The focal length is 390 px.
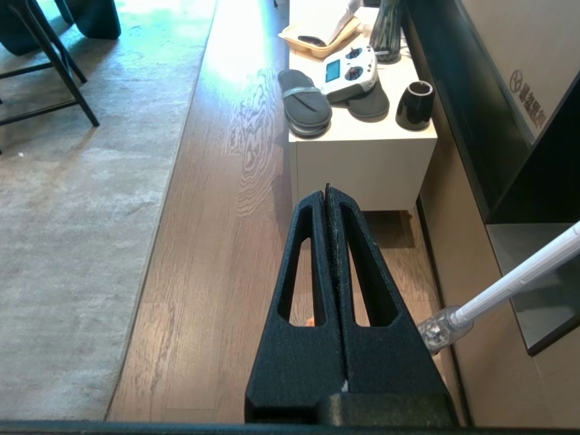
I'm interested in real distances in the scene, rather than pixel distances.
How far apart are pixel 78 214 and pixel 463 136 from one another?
127.8 centimetres

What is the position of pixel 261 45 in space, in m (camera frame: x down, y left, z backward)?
(-0.905, 0.153, -2.040)

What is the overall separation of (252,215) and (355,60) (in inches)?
23.82

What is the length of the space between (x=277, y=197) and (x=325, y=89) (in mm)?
466

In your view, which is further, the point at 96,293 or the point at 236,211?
the point at 236,211

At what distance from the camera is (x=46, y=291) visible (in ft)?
3.94

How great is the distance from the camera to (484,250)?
856mm

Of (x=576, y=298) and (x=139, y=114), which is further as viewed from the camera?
(x=139, y=114)

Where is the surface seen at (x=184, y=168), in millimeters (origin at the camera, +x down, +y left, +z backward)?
(-188, 412, -1504)

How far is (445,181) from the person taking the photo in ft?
3.58

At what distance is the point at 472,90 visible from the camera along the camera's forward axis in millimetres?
926

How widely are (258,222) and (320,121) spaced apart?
1.577 feet

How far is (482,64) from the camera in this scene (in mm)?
878

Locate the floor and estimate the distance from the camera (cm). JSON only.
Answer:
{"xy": [220, 253], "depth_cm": 126.7}

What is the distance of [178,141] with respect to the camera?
1602 millimetres

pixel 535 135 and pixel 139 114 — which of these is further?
pixel 139 114

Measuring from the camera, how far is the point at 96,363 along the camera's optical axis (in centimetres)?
106.3

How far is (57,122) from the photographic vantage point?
66.92 inches
